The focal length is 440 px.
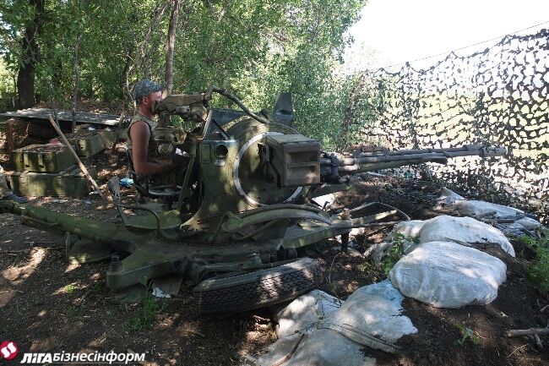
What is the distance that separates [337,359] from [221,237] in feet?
6.62

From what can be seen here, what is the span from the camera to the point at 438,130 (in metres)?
7.93

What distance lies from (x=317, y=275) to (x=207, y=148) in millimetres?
1603

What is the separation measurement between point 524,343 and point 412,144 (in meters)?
5.41

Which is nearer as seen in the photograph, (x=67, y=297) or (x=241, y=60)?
(x=67, y=297)

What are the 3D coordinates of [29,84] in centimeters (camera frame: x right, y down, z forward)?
(-776, -312, 1398)

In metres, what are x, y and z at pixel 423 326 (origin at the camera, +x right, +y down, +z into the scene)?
(1.00, 0.97, 2.98)

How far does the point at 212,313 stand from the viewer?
12.1ft

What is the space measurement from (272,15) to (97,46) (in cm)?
433

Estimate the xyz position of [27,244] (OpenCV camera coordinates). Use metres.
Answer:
(-3.19, 0.80, 5.71)

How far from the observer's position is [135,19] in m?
10.8

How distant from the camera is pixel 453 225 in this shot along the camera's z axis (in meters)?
4.30

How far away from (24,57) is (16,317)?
7.71 m

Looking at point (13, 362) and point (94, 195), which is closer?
point (13, 362)

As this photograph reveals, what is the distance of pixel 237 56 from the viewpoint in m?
10.4

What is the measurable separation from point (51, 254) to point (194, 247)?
2.13 metres

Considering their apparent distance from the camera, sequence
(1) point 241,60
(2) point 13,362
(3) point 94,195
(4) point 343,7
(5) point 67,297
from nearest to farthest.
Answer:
(2) point 13,362
(5) point 67,297
(3) point 94,195
(1) point 241,60
(4) point 343,7

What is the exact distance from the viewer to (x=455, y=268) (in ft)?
10.9

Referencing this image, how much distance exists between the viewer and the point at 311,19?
1445cm

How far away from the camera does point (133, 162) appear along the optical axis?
4.47 m

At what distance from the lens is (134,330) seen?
3846 mm

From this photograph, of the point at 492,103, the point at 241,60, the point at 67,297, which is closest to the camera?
the point at 67,297

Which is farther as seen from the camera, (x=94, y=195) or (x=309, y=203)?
(x=94, y=195)
